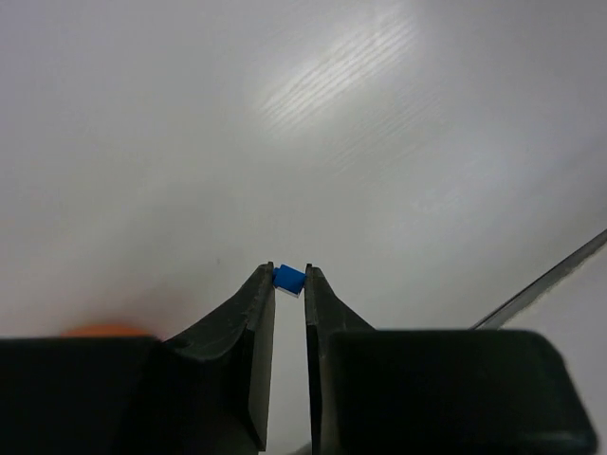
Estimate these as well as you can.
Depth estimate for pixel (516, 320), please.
38.0 cm or so.
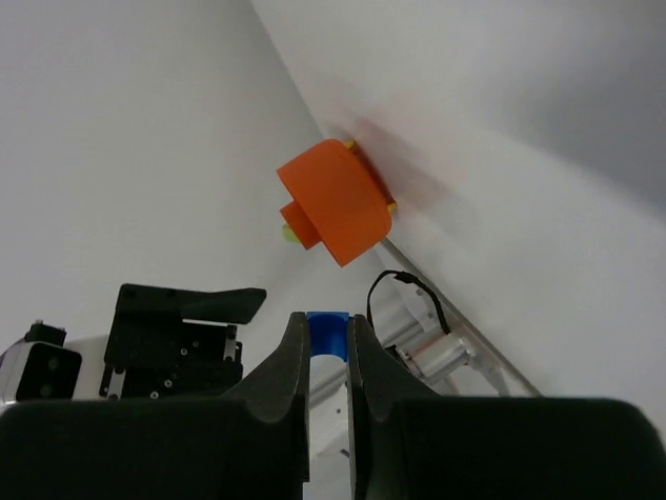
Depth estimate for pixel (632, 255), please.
16.6 cm or so.
